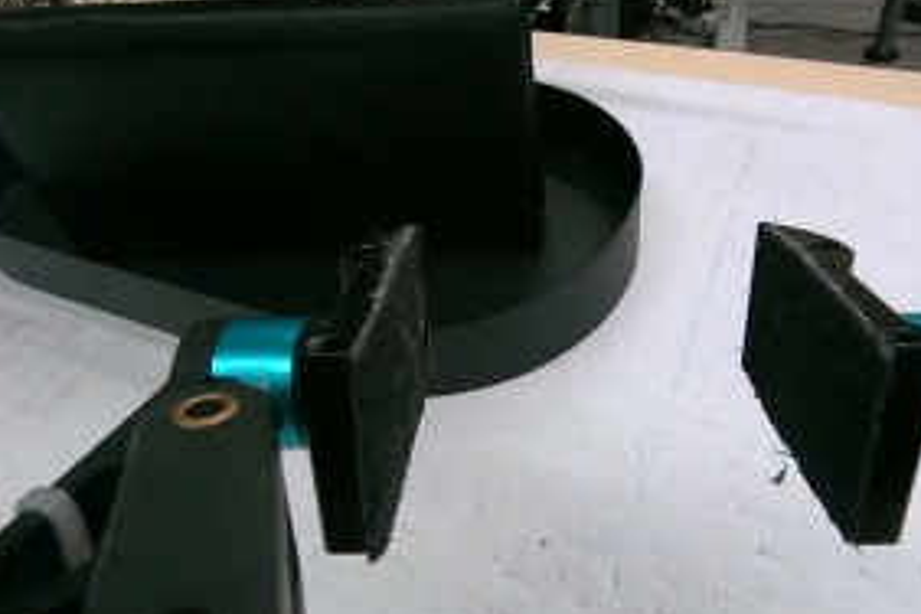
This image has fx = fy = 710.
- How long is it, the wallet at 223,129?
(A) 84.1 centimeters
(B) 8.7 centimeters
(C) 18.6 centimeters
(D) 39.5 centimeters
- (C) 18.6 centimeters
